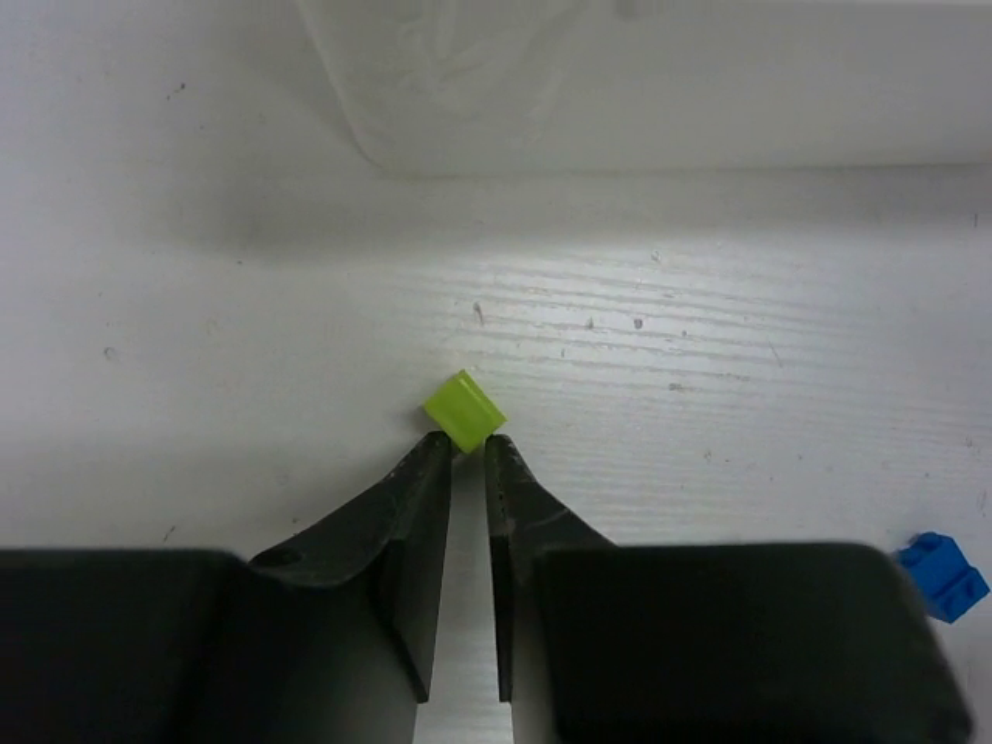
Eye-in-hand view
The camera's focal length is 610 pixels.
Question: If a cover slid in from the right edge of the image, would the yellow-green brick near x=459, y=406 be hidden after or before the blue brick near x=935, y=561?
[1] before
[2] after
Answer: 2

Question: Which side of the yellow-green brick near x=459, y=406 needs a block so the blue brick near x=935, y=561 can't slide sideways into it, right or left, from the camera's view?
[1] right
[2] left
Answer: 1

